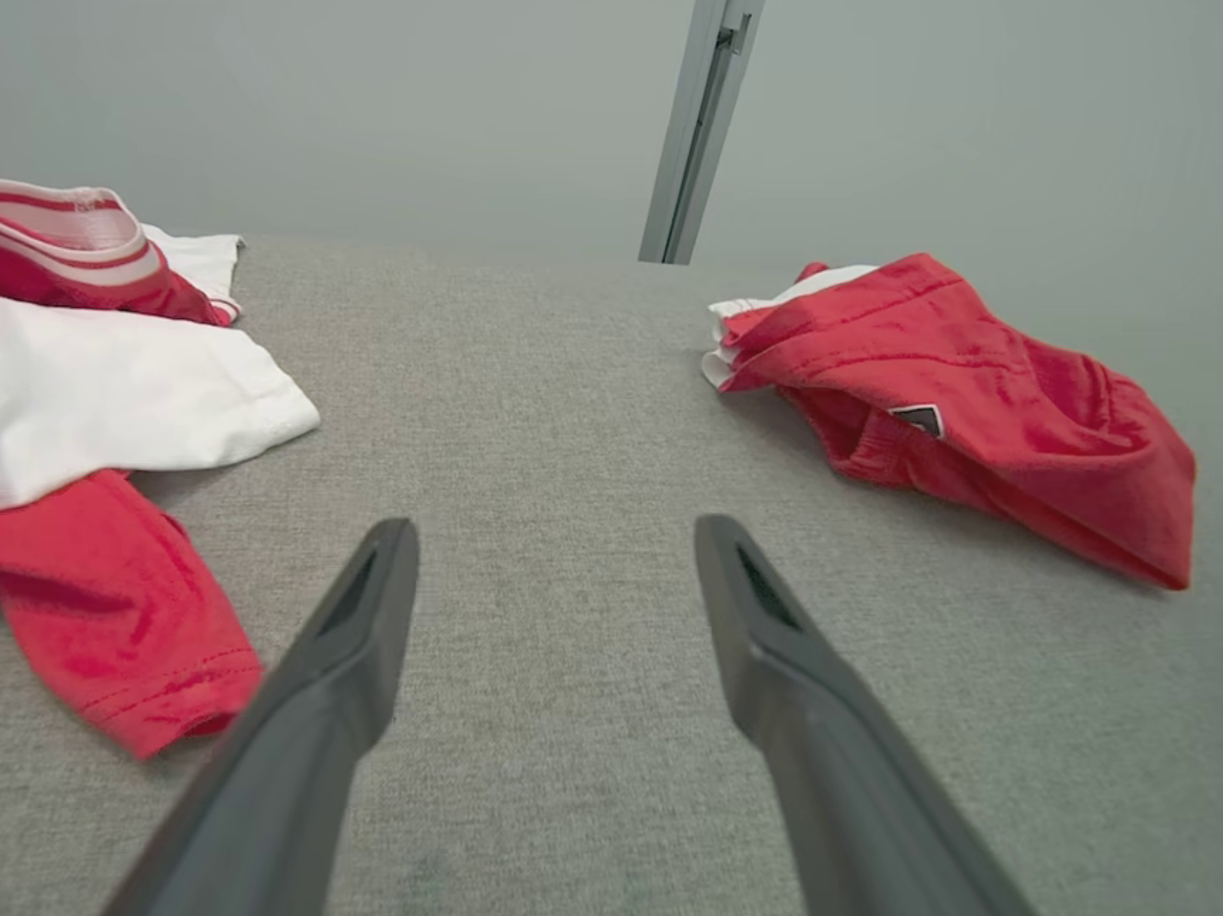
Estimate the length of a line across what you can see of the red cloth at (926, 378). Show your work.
Real size ≈ 18.4 cm
Edge pixels: (740, 313), (1195, 474)
Size in the image = sqrt((1195 - 740)^2 + (474 - 313)^2) = 483 px
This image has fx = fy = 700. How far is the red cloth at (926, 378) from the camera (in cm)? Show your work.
Depth = focal length * real size / size in the image = 700 * 18.4 / 483 = 26.7 cm
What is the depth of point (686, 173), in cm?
74.8
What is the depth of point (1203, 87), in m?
0.765
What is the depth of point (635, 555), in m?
0.234
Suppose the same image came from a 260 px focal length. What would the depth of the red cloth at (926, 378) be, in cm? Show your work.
Depth = focal length * real size / size in the image = 260 * 18.4 / 483 = 9.9 cm
